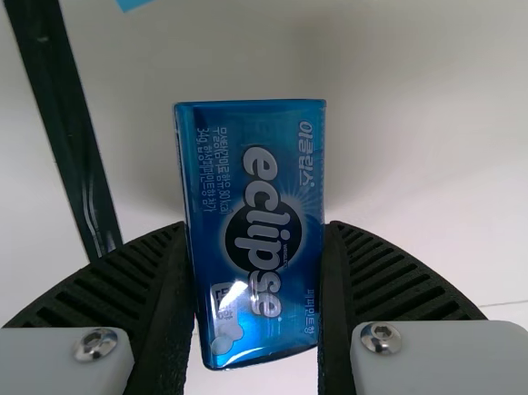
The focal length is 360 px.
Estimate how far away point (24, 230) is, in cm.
15.3
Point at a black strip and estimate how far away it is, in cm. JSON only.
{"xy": [34, 14], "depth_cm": 12.5}
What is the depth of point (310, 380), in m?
0.196
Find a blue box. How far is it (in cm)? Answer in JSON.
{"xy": [251, 154], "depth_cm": 9.1}
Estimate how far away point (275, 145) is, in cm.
9.2
